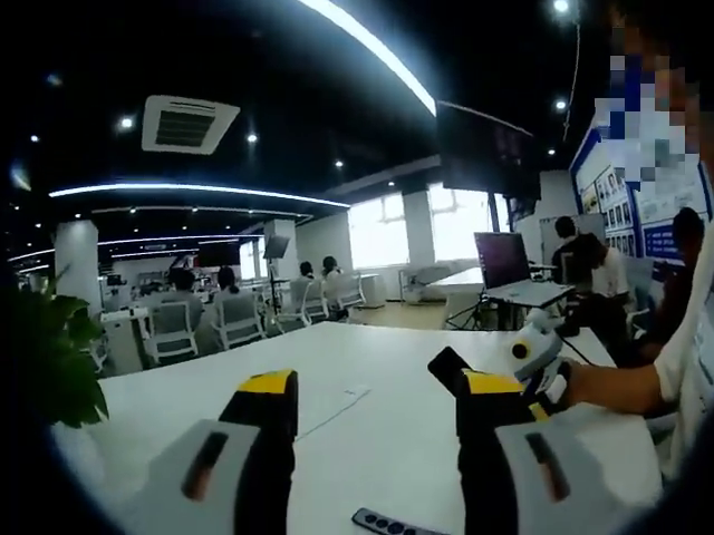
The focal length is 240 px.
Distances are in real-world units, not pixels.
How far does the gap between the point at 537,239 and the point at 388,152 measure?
3.045 metres

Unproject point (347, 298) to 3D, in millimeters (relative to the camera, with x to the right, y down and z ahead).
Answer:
(-393, 428, 3654)

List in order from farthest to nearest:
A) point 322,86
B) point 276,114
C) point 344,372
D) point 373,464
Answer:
1. point 276,114
2. point 322,86
3. point 344,372
4. point 373,464

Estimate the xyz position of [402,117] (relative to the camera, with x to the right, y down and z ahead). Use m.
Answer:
(0.401, -2.083, 2.690)

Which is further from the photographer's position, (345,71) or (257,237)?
(257,237)

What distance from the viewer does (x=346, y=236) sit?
5.764 m

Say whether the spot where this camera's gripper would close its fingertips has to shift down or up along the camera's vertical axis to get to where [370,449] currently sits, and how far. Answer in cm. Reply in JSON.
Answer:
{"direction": "down", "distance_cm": 22.3}

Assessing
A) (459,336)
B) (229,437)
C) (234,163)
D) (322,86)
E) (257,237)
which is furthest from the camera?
(257,237)

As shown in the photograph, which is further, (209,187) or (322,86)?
(209,187)

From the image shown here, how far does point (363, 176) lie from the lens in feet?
14.883

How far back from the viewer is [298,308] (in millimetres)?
2796

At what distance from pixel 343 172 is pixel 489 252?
3969 mm

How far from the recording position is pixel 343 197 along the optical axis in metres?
5.473

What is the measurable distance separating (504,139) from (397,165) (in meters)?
3.687

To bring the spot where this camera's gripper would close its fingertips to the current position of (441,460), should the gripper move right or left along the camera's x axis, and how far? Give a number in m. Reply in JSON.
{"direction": "right", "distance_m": 0.098}

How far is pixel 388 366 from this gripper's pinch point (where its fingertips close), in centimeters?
51.4

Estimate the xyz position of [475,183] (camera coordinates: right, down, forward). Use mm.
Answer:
(383, -325, 771)

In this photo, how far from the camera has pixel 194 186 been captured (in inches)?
113.40

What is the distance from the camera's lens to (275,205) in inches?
206.74

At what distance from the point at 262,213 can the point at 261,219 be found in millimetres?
351

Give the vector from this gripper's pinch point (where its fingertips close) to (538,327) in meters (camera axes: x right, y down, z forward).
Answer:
(0.230, 0.027, 0.134)

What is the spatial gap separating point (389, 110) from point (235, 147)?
2.156 metres

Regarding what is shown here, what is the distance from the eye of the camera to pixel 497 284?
82.7cm

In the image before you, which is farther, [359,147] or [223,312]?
[359,147]

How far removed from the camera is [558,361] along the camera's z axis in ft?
0.699

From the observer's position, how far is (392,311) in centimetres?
427.1

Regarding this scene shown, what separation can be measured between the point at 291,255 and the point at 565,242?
567.4 centimetres
